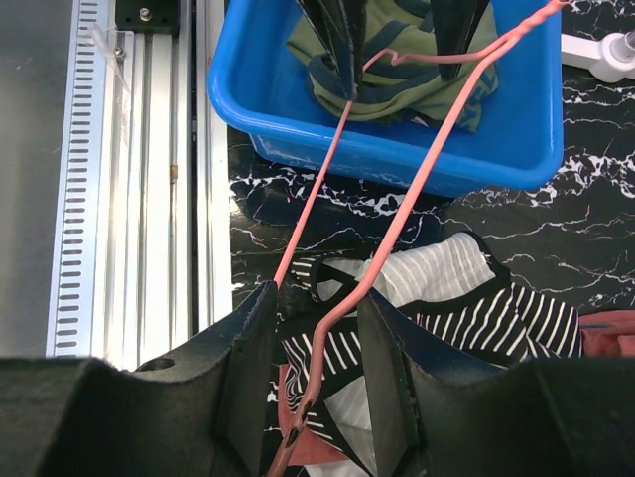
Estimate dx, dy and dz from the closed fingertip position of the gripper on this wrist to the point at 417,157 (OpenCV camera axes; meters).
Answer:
(0.080, -0.089, 0.168)

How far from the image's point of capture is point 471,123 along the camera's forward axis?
1.453 feet

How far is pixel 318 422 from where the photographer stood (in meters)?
0.300

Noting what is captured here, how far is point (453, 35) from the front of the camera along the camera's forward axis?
0.832 feet

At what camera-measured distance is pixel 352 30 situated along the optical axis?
0.713ft

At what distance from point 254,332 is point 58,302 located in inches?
14.29

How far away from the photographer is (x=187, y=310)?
0.386m

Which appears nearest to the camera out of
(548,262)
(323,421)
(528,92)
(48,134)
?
(323,421)

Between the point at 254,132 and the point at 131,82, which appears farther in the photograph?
the point at 131,82

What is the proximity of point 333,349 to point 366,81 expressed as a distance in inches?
10.92

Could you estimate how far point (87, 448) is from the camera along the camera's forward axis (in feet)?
0.116

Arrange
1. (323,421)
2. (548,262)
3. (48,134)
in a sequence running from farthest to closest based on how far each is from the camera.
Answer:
(548,262)
(48,134)
(323,421)

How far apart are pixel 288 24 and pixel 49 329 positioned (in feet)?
1.371

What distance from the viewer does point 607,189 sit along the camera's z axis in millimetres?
485

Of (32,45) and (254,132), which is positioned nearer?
(254,132)

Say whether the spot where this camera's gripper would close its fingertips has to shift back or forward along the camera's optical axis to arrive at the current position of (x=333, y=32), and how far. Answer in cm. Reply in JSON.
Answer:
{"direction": "forward", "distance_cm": 8.2}

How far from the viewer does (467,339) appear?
0.305 meters

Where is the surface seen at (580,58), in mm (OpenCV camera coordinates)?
(344, -244, 509)

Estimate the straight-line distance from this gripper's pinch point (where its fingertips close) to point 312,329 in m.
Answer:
0.133

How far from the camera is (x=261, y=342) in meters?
0.110

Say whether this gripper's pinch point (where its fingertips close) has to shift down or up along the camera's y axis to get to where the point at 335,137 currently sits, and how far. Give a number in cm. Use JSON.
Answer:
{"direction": "up", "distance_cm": 10.2}

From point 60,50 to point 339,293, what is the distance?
1.372 ft

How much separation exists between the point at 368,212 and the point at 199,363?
37.4cm

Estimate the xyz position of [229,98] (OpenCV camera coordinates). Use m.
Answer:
(-0.073, -0.114, 0.308)

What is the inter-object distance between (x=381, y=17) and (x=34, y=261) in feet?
1.433

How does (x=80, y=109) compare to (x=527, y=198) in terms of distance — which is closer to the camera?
(x=80, y=109)

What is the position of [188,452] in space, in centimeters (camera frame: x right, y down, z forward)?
(-2.0, 3.2, 5.8)
